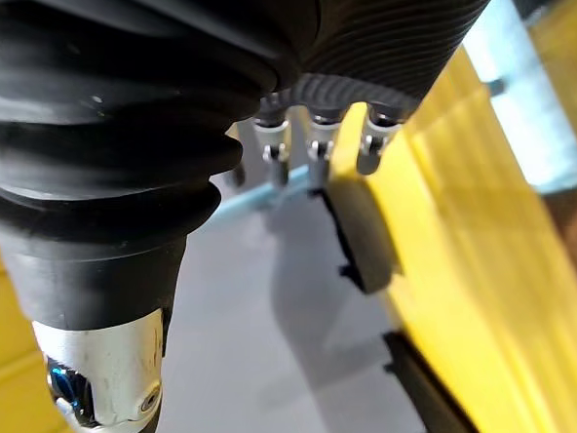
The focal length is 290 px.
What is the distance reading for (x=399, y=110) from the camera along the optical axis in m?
0.124

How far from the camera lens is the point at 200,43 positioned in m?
0.050

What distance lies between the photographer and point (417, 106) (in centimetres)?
11.8

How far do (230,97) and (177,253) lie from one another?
4.2cm

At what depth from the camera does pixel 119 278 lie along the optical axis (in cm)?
6.4

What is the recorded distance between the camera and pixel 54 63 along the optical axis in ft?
0.133

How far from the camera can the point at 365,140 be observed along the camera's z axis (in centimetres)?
16.6

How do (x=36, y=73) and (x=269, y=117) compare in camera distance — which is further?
(x=269, y=117)

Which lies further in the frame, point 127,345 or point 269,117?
point 269,117

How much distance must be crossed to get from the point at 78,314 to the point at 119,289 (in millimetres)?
11

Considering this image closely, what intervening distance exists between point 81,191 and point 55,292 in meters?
0.028

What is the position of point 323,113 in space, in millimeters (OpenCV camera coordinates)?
(17, -50, 144)

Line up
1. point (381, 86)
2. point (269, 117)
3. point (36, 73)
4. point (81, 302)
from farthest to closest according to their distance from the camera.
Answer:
point (269, 117), point (381, 86), point (81, 302), point (36, 73)

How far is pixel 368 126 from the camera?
0.153 m

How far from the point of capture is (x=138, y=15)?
44 mm

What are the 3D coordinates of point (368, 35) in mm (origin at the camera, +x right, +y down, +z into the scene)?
(22, -49, 80)

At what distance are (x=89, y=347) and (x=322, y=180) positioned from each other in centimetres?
15.7

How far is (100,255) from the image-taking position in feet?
0.172

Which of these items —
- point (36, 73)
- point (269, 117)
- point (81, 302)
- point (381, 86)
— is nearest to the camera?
point (36, 73)

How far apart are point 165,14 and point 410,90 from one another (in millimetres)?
87

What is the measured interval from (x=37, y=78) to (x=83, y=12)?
12 mm

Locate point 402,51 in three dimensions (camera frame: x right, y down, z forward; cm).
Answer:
(3.3, -4.8, 8.6)

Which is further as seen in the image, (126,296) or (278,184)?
(278,184)
